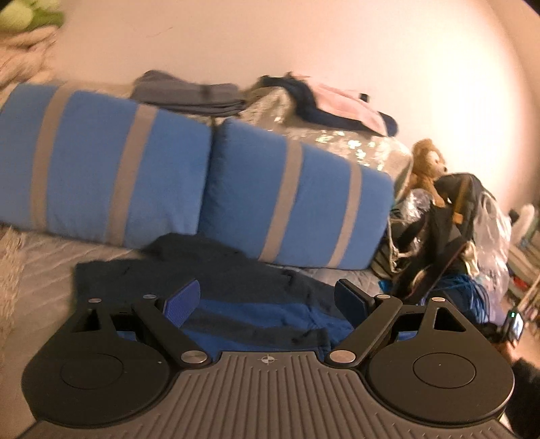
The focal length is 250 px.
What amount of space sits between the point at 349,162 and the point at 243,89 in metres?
0.41

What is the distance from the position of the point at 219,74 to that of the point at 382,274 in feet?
2.78

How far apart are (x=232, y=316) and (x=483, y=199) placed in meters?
1.23

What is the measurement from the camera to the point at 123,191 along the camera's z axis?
0.44m

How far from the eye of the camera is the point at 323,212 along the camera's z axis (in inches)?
25.56

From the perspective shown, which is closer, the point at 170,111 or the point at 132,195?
the point at 132,195

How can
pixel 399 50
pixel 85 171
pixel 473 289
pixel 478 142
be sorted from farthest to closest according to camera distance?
pixel 478 142 → pixel 399 50 → pixel 473 289 → pixel 85 171

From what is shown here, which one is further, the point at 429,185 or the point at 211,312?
the point at 429,185

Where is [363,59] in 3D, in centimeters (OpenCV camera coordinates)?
(36.5, -64.5, 76.8)

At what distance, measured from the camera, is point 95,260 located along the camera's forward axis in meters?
0.40

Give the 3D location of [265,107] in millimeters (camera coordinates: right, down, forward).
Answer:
(-13, -322, 630)

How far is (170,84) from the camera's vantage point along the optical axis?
569 mm

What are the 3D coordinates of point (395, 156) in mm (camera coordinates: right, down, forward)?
(465, -255, 825)

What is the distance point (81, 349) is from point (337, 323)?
534 millimetres

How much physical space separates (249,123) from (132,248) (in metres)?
0.43

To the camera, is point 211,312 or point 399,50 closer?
point 211,312

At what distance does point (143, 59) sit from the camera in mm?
585

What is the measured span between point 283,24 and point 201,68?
0.32m

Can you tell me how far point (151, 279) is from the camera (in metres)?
0.42

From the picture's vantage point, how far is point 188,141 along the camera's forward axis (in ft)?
1.67

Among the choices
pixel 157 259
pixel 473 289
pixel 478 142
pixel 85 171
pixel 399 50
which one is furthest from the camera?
pixel 478 142

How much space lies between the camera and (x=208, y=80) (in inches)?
27.18

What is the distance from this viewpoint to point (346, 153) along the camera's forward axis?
75.4 cm
